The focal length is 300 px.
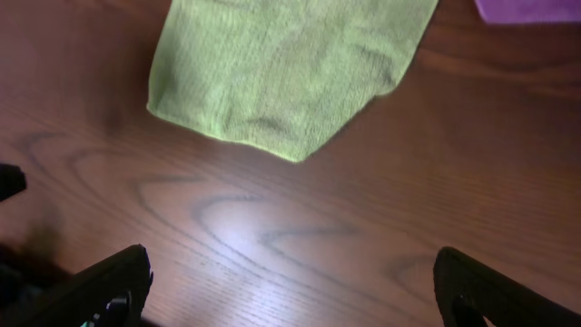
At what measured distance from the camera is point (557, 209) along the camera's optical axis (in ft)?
0.892

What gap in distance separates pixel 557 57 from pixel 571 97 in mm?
39

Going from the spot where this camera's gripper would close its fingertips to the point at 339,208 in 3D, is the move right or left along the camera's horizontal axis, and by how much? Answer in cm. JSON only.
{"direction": "right", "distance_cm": 5.7}

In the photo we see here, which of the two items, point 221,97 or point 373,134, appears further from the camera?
point 221,97

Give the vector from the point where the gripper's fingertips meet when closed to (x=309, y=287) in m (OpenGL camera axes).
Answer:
(0.024, -0.105, -0.234)

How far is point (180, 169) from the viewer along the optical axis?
368mm

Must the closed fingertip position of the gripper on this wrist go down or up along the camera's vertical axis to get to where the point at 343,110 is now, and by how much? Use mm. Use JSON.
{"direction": "up", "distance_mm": 91}

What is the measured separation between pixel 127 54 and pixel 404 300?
1.462 ft

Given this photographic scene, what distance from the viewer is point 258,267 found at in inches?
13.52

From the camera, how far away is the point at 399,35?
0.996 feet

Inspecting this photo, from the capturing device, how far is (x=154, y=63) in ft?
1.226

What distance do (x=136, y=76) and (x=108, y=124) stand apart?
0.250 feet

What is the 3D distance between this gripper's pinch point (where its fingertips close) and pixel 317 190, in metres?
0.234

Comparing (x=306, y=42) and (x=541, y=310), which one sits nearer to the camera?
(x=541, y=310)

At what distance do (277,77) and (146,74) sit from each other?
0.580ft

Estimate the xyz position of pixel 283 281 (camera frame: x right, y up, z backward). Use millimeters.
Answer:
(-5, -136, -336)

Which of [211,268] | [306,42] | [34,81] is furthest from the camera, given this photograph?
[34,81]

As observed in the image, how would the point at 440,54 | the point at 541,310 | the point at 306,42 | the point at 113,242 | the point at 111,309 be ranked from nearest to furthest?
the point at 541,310, the point at 111,309, the point at 440,54, the point at 306,42, the point at 113,242

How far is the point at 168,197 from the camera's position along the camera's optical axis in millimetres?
372

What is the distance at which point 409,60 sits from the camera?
302 millimetres

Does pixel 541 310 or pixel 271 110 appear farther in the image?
pixel 271 110

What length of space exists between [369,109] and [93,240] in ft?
1.314

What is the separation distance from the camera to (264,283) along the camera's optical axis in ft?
1.121

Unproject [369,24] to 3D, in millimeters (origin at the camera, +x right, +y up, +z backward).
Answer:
(87, 146, -311)

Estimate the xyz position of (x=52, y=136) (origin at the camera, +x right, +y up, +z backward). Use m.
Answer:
(-0.337, 0.036, -0.417)

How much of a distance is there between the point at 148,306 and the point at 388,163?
1.149 feet

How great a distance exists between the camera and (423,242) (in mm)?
300
